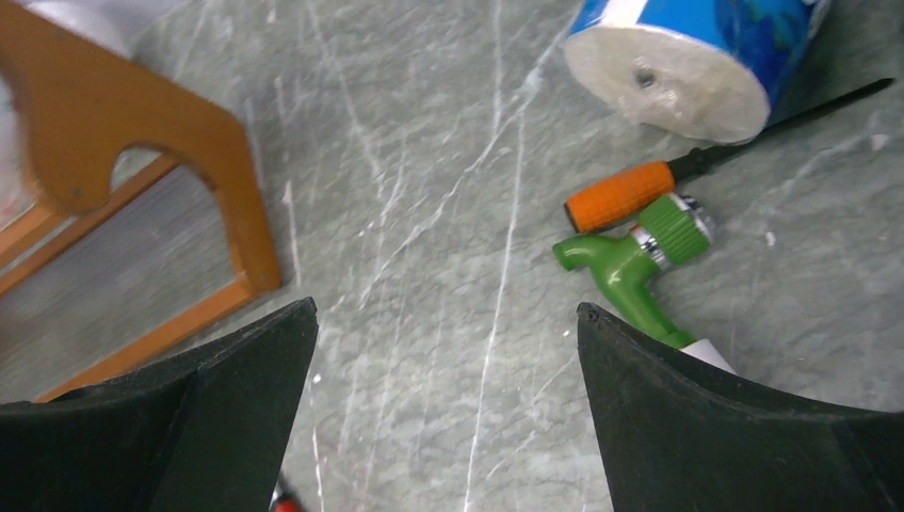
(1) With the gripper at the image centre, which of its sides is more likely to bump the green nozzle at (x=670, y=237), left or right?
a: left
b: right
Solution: b: right
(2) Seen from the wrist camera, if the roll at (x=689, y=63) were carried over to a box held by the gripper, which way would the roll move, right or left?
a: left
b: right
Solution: a: left
